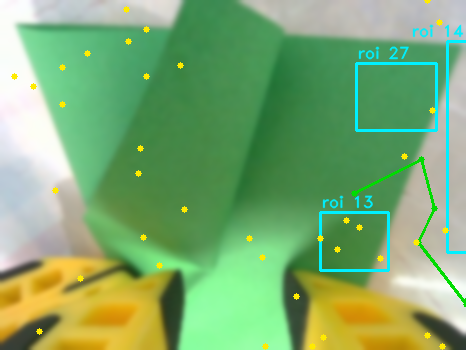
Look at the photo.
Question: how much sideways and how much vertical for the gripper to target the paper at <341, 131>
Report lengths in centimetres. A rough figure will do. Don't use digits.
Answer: Right by two centimetres and up by five centimetres

